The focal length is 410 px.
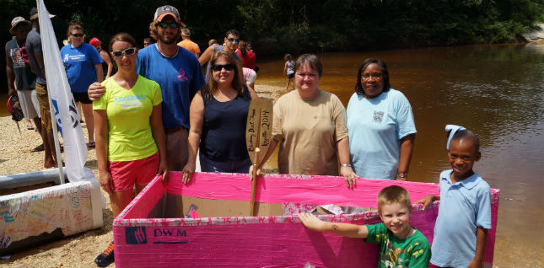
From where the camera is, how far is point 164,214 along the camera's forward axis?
324 centimetres

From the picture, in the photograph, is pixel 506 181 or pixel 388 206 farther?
pixel 506 181

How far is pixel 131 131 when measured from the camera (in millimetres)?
2994

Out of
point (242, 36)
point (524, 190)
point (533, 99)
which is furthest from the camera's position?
point (242, 36)

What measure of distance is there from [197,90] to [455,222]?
7.03 ft

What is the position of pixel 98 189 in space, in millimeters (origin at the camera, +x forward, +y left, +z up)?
(3768, 1608, -511)

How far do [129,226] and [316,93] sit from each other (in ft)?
5.32

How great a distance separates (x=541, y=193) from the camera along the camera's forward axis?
542cm

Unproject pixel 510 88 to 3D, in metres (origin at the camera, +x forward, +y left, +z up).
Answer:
(13.71, -8.04, 1.55)

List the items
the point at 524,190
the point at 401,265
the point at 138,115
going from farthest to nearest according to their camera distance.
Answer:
the point at 524,190, the point at 138,115, the point at 401,265

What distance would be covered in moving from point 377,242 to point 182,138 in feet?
5.93

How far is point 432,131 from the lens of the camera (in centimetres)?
859

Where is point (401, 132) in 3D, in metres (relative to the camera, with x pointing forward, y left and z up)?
(3.02, -0.96, 0.01)

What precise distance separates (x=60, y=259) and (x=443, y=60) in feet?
78.8

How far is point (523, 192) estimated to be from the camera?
17.8ft

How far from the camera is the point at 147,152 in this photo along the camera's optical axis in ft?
10.2

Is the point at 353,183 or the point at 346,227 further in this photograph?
the point at 353,183

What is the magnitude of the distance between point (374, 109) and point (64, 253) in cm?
288

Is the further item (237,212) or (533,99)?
(533,99)

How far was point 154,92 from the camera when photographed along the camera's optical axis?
9.91 ft

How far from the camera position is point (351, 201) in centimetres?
312

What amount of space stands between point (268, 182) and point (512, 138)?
6.81 m

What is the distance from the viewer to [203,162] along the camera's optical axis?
130 inches
